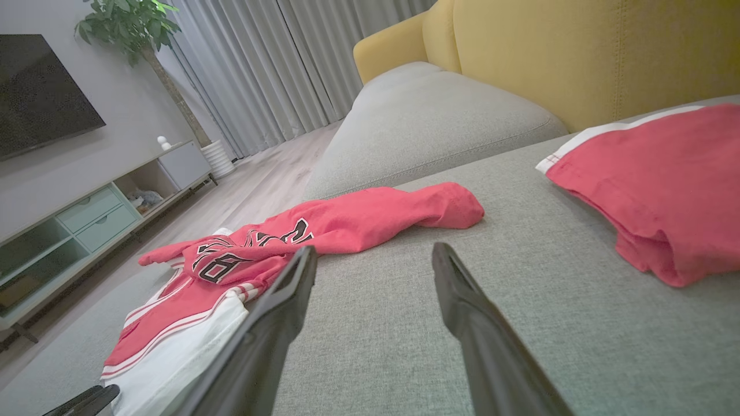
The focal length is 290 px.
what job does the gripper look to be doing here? probably picking up or tidying clothes
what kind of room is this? a living room
quick q: pixel (178, 211) farther from cam than the cabinet seen at (87, 213)? yes
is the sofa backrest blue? no, it's yellow
Checking: how far is pixel (594, 149) from my camera right now? Roughly is fine. about 0.2 m
